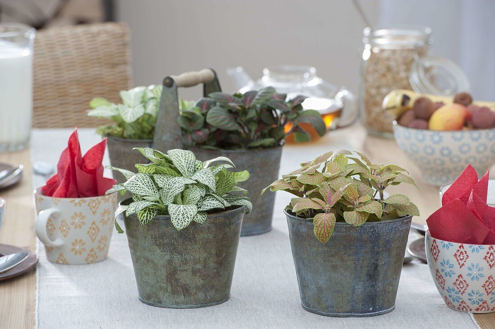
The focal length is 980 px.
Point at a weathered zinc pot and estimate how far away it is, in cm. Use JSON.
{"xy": [349, 266], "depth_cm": 105.4}
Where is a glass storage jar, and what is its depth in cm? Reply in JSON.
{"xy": [388, 70], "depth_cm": 182.0}
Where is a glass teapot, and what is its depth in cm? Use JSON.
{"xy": [305, 86], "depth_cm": 176.3}
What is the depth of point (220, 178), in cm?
111.0
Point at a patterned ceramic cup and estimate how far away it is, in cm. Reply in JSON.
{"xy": [75, 227], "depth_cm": 119.6}
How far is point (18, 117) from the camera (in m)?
1.761
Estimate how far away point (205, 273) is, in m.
1.083
